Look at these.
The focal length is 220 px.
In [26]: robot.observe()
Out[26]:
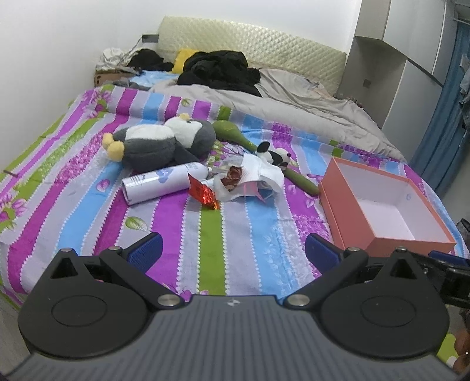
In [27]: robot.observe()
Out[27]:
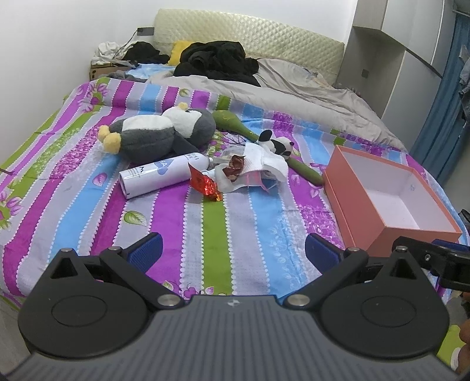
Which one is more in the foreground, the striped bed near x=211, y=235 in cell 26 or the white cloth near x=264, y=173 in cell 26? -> The striped bed.
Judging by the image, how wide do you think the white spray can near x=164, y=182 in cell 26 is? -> 6.0 centimeters.
